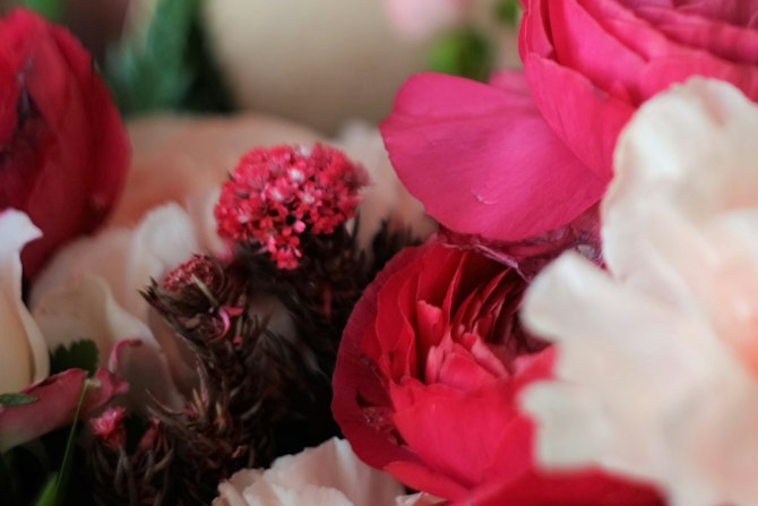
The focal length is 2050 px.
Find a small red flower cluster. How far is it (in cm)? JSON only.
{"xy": [289, 199], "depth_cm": 32.3}
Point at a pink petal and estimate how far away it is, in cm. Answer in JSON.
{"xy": [484, 159], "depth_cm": 30.6}
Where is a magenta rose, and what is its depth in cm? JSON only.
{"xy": [663, 26], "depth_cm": 28.0}
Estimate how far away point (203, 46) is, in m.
0.474
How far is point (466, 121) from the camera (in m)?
0.310
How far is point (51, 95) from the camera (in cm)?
35.4
